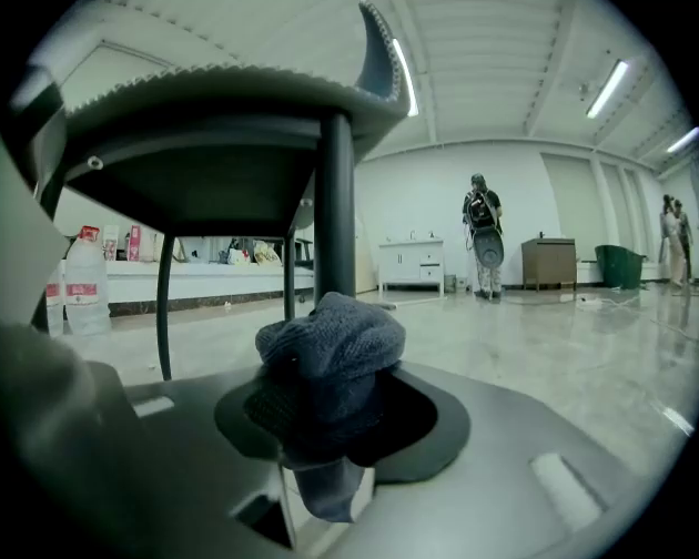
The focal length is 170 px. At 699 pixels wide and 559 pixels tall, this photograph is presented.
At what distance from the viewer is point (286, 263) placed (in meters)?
0.404

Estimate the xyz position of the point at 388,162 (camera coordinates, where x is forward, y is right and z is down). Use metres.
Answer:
(3.041, 0.837, -2.454)

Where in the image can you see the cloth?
(332,351)

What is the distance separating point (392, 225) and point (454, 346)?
285.4 cm

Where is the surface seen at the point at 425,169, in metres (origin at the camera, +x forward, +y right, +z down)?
(2.734, 1.482, -2.131)

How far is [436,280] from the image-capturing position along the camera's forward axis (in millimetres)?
2377

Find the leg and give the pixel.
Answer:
(334, 205)

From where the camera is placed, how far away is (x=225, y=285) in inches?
51.52

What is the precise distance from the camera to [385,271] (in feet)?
8.965

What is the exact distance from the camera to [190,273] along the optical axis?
1.017 m

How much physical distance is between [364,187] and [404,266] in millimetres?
1976

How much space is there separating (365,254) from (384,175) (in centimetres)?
175.6

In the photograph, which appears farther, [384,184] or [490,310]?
[384,184]

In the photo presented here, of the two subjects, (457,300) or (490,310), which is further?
(457,300)

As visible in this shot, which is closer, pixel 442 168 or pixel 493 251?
pixel 493 251

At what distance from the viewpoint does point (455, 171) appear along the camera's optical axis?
8.174 ft

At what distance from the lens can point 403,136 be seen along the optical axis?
260.7cm

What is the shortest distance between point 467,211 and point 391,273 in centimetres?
144.0

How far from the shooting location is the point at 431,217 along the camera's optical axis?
2777mm
